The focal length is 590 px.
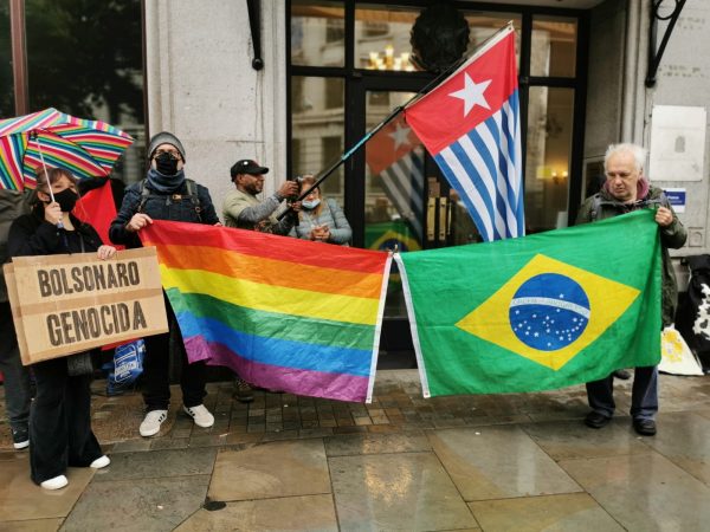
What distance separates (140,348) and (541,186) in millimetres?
4686

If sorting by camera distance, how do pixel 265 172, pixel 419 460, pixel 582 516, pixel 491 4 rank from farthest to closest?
pixel 491 4 > pixel 265 172 > pixel 419 460 > pixel 582 516

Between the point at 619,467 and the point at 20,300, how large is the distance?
3.76 meters

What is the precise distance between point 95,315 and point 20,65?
11.2 feet

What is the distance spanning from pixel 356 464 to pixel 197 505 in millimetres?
1044

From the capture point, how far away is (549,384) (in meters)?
4.31

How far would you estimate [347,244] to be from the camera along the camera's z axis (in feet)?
17.2

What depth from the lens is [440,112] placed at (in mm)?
4184

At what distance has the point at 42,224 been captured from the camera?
11.6 feet

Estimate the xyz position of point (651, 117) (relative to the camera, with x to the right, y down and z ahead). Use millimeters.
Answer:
(3074, -1540, 6125)

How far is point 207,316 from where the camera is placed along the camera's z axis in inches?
170

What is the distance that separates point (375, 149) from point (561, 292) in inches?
112

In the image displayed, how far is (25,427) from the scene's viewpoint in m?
4.18

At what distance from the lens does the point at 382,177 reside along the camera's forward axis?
6398mm

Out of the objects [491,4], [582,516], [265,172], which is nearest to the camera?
[582,516]

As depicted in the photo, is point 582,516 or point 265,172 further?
point 265,172

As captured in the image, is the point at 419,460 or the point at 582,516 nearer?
the point at 582,516

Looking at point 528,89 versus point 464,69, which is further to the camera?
point 528,89

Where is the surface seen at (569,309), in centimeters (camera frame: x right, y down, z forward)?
(157, 32, 432)

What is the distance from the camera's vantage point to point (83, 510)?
132 inches

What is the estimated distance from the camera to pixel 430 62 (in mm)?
6266

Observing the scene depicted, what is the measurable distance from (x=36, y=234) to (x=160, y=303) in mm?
840

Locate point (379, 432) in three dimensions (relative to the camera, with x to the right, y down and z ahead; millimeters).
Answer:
(180, 1234, 4383)
